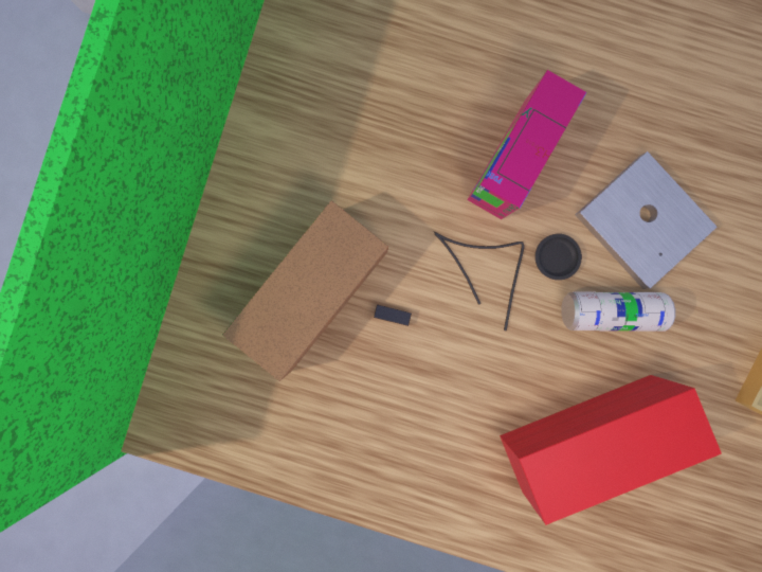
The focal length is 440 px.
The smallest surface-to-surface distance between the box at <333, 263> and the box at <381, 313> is 3.5 cm.
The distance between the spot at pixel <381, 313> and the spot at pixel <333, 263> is 10.9 cm.
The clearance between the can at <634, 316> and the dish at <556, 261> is 2.0 cm.
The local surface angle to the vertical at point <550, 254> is 90°.
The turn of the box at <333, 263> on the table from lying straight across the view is 51°.
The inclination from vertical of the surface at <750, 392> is 1°.
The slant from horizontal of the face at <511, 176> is 0°.
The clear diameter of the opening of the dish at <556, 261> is 5.7 cm.
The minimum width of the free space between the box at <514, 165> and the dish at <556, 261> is 6.2 cm.
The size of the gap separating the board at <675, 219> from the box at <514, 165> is 8.8 cm.
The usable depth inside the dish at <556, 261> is 0.8 cm.
